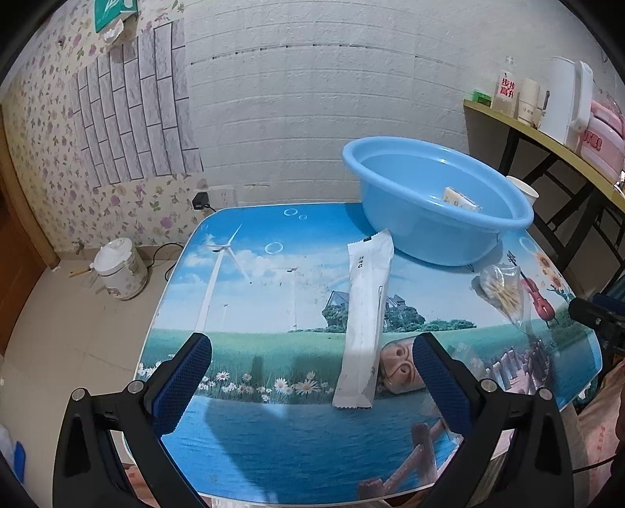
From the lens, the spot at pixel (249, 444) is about 130mm away.
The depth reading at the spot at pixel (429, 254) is 239mm.
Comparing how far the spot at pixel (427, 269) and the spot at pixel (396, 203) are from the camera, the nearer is the spot at pixel (396, 203).
